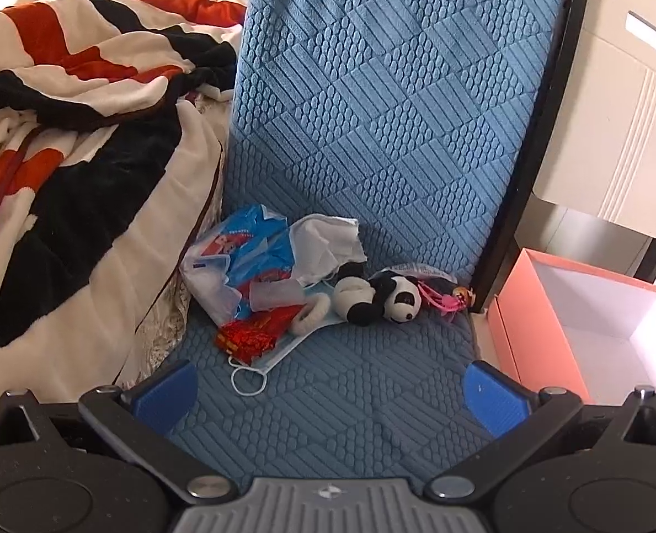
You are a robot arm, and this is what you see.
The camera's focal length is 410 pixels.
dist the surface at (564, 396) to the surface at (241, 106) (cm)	45.1
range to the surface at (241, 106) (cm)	44.7
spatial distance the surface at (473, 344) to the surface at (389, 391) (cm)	15.1
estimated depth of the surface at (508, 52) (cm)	39.2
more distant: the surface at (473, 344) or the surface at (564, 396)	surface at (473, 344)
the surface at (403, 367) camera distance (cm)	45.1
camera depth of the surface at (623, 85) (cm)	39.3
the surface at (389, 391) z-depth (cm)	42.2
